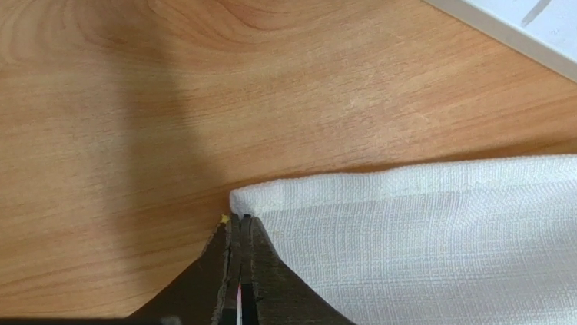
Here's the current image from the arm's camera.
Q: distance camera the spot at (11, 271)
A: Somewhere near 14.4cm.
Q: Judging from the image, how far is the spot at (536, 93) from the spot at (485, 314)?
A: Around 7.6cm.
Q: What depth would a depth sensor at the camera report for the spot at (536, 93)?
A: Roughly 15.4cm.
Q: What is the distance between the spot at (213, 97) and the spot at (441, 211), measured point to point?
A: The distance is about 8.1cm.
Q: What depth would a depth sensor at the camera report for the spot at (485, 314)?
A: Maybe 17.6cm.
Q: Between the spot at (558, 209) and the spot at (213, 97), what's closest to the camera?
A: The nearer one is the spot at (213, 97).
Q: Camera-to-spot at (537, 20) range?
A: Estimated at 12.7cm.
Q: Can you tell how far the spot at (441, 211) is from the camera?
A: 16.3cm, roughly.
